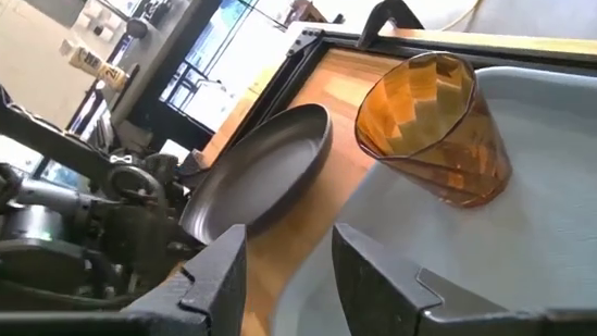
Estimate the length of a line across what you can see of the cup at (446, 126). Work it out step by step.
True size ≈ 12.3 cm
Edges: (376, 83), (510, 165)
Size in pixels = √((510 - 376)² + (165 - 83)²) = 157 px
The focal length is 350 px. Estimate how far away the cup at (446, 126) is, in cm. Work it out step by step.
Distance = focal length × true size / size in pixels = 350 × 12.3 / 157 = 27.4 cm
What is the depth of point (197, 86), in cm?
334.6
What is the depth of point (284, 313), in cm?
38.0
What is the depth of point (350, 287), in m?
0.090
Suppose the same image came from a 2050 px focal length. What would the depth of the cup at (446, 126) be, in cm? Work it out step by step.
Distance = focal length × true size / size in pixels = 2050 × 12.3 / 157 = 160.6 cm
